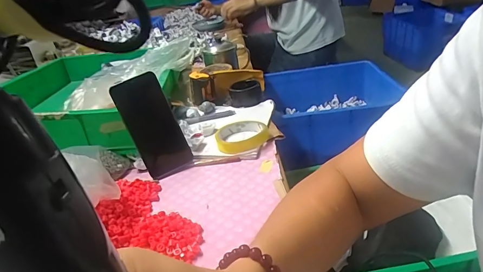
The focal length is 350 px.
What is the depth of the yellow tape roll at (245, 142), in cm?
62.8
